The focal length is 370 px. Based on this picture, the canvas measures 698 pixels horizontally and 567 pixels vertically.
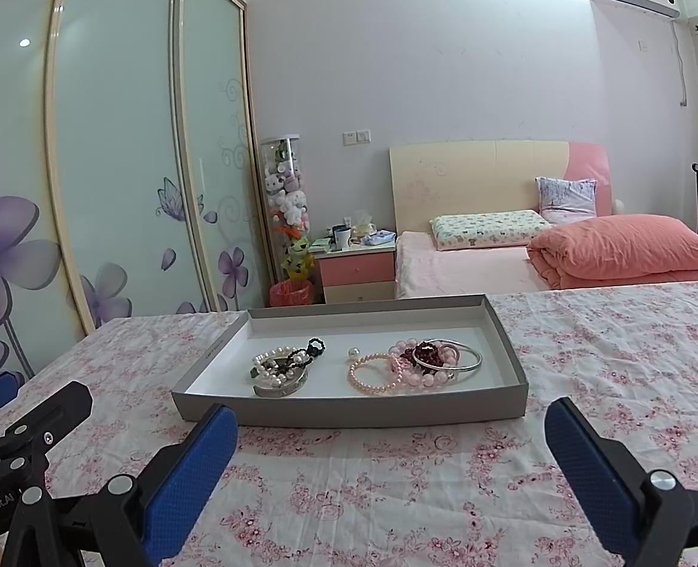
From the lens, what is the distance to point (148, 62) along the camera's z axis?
4.015ft

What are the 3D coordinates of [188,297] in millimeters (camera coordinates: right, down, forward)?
(-738, 60, 1589)

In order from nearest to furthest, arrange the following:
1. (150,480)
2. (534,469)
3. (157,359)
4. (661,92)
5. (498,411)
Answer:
(150,480), (534,469), (498,411), (157,359), (661,92)

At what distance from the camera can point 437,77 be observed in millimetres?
2053

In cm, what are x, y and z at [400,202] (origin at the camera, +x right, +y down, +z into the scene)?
(31.6, -50.8, 226.7)

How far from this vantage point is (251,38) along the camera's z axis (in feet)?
6.911

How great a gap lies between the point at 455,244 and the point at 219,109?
153.1cm

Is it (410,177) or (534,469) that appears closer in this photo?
(534,469)

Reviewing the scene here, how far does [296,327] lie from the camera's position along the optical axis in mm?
500

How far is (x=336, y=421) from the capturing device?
0.297m

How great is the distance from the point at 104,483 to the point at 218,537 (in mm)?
141

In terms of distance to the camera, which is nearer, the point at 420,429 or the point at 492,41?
the point at 420,429

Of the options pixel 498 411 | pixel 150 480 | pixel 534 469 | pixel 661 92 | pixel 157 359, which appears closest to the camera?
pixel 150 480

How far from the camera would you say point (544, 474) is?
209mm

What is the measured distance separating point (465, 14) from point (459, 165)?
1.079m

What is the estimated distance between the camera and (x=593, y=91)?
6.183 ft

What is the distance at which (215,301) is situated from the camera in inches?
69.28

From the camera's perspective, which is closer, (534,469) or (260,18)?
(534,469)

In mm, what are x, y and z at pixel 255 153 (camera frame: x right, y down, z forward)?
(-635, -866, 2323)

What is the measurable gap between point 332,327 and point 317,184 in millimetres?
2029

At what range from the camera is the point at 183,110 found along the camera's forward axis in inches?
58.01

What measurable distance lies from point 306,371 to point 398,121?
2.150 meters

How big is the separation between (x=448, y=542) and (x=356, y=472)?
91 millimetres
